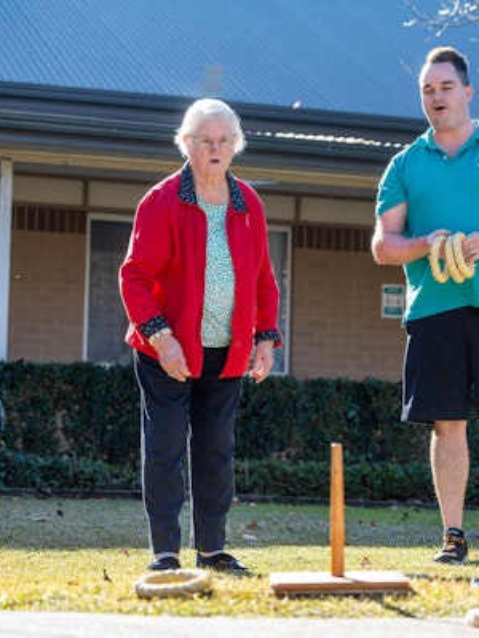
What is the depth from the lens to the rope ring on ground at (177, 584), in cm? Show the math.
Edges: (133, 585), (212, 581)
Actual size parallel to the image plane ≈ 24.5 cm
Size in the image = √((212 - 133)² + (585 - 581)²) = 79 px
Focal length ≈ 1570 px
Distance from the camera = focal length · actual size / size in the image = 1570 · 24.5 / 79 = 486.9 cm
